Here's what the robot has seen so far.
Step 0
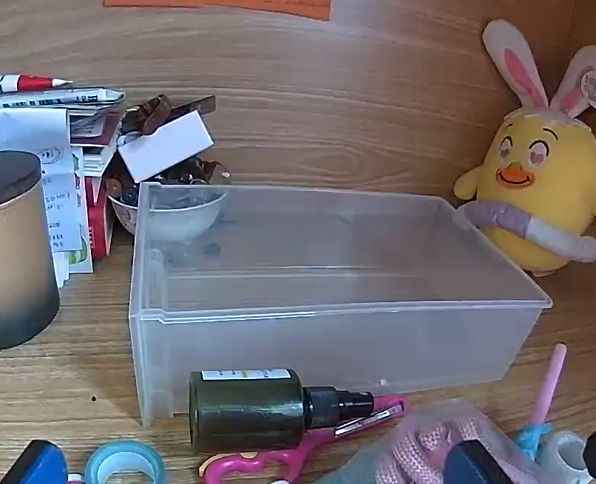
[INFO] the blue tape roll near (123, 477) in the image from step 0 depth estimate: 19 centimetres.
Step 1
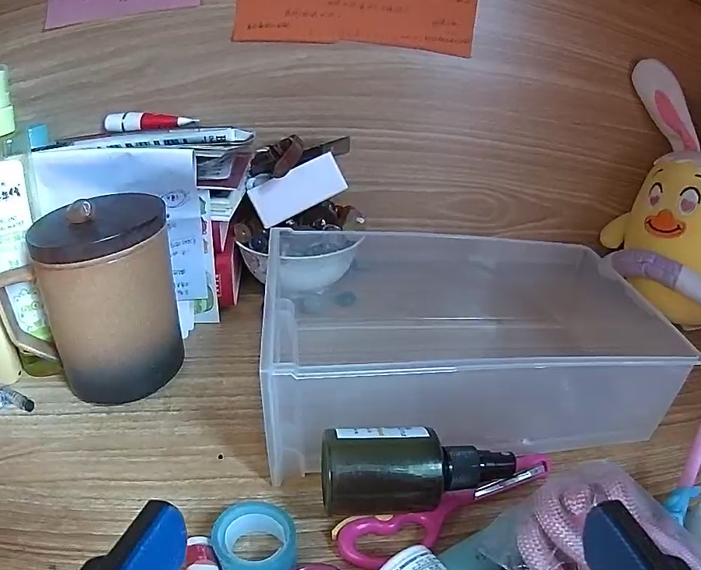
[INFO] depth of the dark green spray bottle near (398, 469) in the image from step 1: 19 centimetres.
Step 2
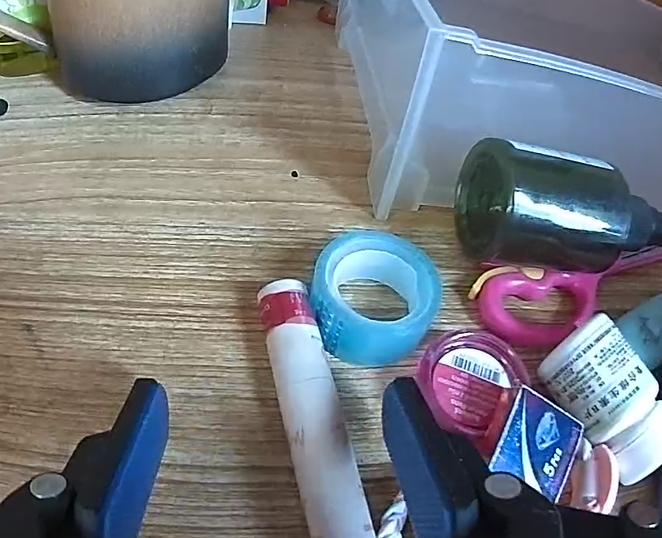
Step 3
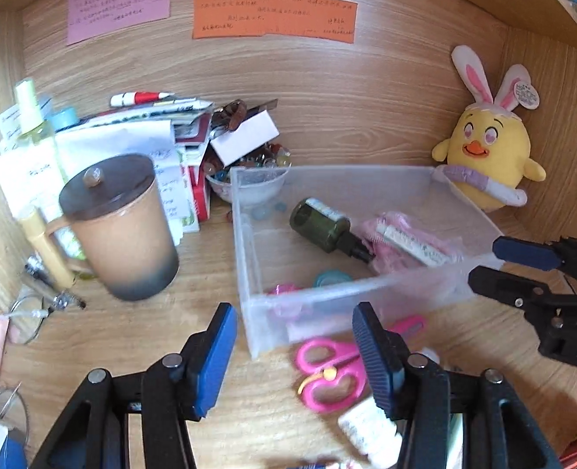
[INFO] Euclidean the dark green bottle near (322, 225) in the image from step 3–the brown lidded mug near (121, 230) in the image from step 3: 18 centimetres.
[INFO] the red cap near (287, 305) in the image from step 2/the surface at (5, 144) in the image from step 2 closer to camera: The red cap near (287, 305) in the image from step 2.
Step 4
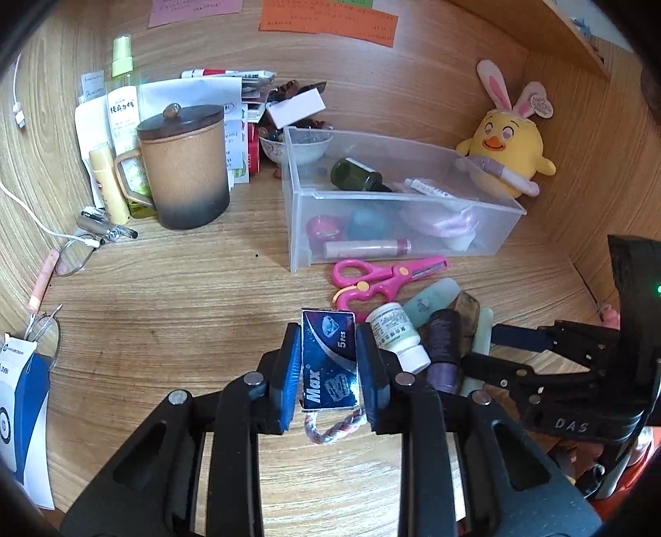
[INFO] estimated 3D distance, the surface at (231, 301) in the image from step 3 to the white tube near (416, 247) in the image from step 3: 17 centimetres.
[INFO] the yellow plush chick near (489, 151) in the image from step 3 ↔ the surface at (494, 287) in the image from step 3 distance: 30 centimetres.
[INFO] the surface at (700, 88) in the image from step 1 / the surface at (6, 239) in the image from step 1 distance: 67 centimetres.
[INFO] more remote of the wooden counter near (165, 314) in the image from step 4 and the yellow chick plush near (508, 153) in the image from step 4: The yellow chick plush.
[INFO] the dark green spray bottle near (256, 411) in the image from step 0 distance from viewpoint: 19 centimetres.
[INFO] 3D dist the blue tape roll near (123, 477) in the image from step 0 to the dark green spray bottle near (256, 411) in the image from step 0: 8 centimetres.
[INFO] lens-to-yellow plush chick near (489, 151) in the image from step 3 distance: 30 centimetres.
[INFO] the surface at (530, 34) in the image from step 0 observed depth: 46 centimetres.
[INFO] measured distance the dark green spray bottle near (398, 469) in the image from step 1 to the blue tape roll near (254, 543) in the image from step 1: 8 centimetres.
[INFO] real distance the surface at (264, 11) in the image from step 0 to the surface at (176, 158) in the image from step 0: 17 centimetres.
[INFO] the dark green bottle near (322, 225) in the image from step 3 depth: 26 centimetres.
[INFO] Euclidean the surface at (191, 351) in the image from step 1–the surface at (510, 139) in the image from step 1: 35 centimetres.
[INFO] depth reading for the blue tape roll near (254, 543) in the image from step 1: 20 centimetres.
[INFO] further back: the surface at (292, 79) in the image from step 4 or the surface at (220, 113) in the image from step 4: The surface at (292, 79) in the image from step 4.
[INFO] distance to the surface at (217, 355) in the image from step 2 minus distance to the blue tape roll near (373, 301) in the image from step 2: -2 centimetres.
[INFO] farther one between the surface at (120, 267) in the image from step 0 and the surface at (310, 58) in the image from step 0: The surface at (310, 58) in the image from step 0.
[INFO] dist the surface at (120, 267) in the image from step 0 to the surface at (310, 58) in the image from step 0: 27 centimetres.
